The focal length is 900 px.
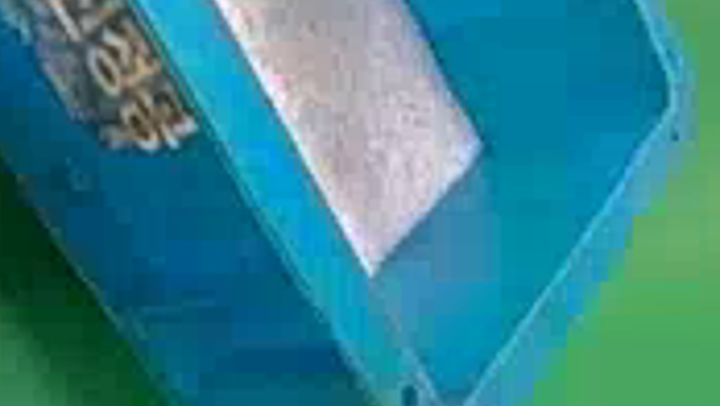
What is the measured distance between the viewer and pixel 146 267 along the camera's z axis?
275 mm

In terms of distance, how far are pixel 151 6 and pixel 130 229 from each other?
0.302 feet

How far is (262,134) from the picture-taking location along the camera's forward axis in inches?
8.62

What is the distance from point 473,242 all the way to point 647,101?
0.10 meters

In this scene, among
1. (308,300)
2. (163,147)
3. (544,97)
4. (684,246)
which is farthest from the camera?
(684,246)

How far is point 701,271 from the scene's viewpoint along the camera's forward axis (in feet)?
2.03

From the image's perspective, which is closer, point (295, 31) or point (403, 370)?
point (403, 370)

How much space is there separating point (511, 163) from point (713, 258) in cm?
28.2

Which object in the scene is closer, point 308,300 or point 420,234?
point 308,300

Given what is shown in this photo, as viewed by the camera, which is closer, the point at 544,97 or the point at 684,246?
the point at 544,97

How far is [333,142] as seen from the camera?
37.3 cm

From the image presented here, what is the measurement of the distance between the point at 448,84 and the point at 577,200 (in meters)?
0.11

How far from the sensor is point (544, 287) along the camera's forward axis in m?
0.30

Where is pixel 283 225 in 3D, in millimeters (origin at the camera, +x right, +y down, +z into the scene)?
(-19, 6, 220)

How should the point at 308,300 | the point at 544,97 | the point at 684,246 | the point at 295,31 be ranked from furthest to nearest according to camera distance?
the point at 684,246 > the point at 544,97 > the point at 295,31 > the point at 308,300

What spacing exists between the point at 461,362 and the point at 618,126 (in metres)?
0.16

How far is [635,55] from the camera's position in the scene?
1.282 feet

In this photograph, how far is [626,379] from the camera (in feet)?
1.74

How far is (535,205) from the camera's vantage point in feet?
1.21

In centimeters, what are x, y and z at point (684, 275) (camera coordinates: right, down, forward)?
(20.7, 4.9, 60.2)

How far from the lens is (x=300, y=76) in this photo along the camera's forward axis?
1.206 feet

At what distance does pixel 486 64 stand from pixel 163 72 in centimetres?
21.6

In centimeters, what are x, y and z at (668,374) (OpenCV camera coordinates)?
(18.7, 10.7, 56.4)
